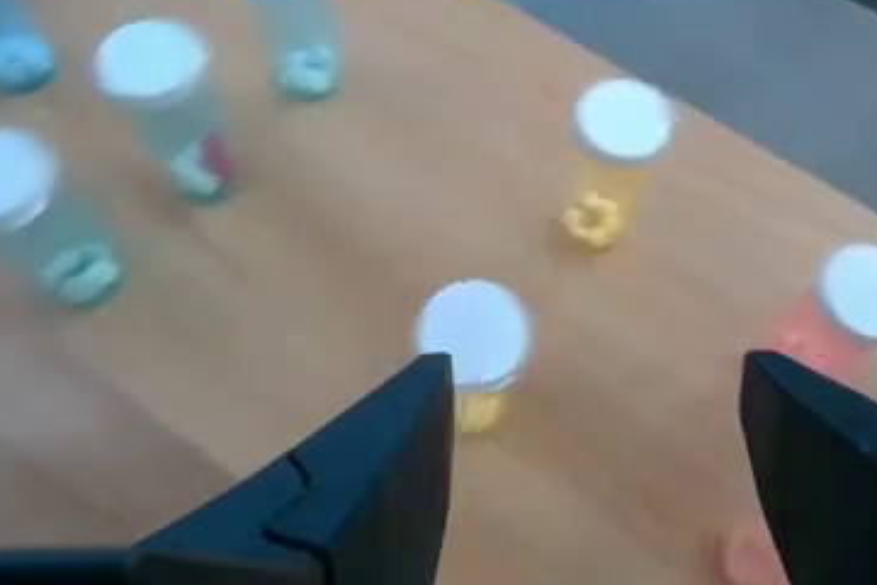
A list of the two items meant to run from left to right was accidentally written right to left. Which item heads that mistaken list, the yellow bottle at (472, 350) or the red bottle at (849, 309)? The red bottle
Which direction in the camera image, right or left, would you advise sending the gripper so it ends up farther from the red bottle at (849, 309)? Left
